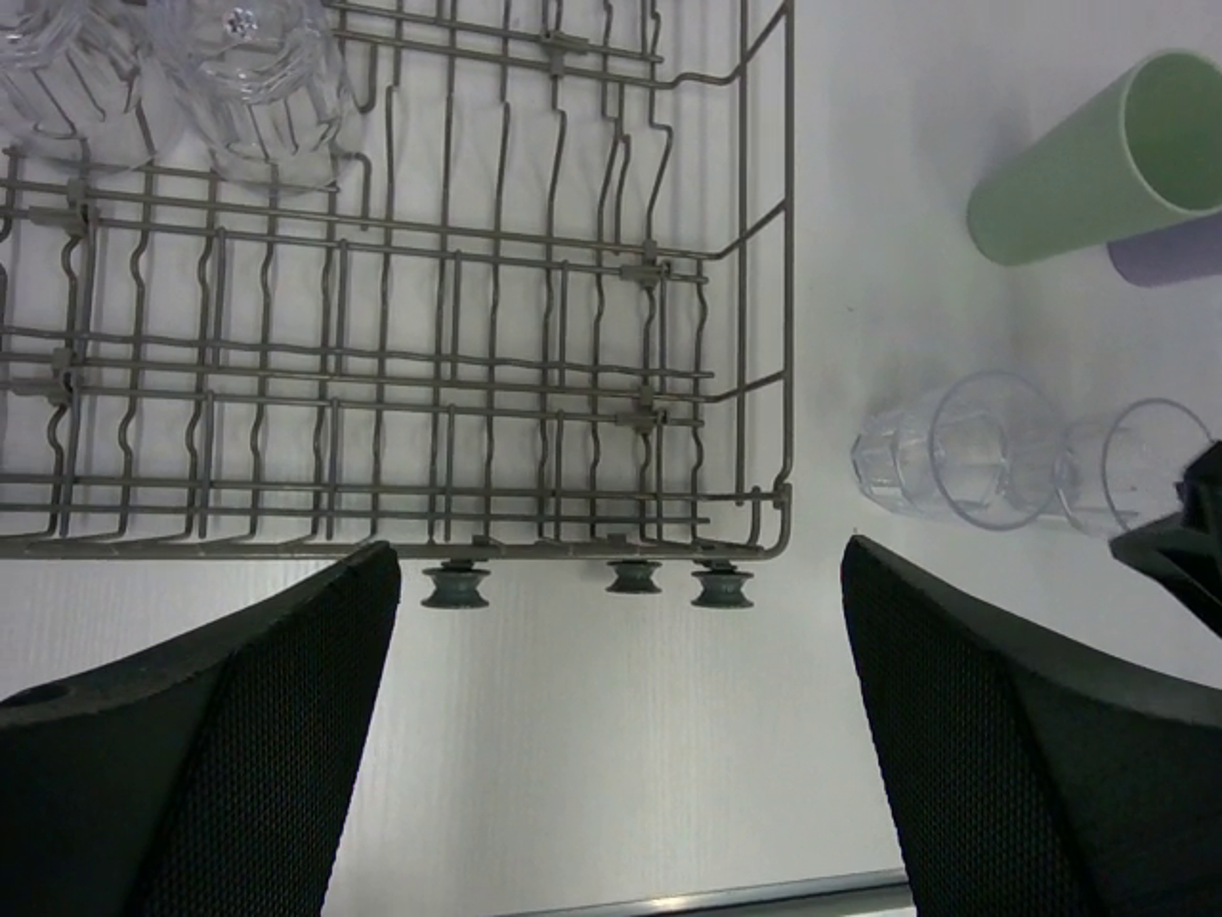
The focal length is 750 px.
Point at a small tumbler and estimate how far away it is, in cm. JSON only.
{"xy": [965, 453], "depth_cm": 42.7}
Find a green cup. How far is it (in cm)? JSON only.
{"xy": [1131, 167], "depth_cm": 36.5}
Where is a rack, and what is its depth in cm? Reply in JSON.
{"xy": [510, 342], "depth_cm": 41.0}
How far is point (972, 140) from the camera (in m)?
0.495
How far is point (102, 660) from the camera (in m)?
0.355
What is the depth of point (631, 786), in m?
0.414
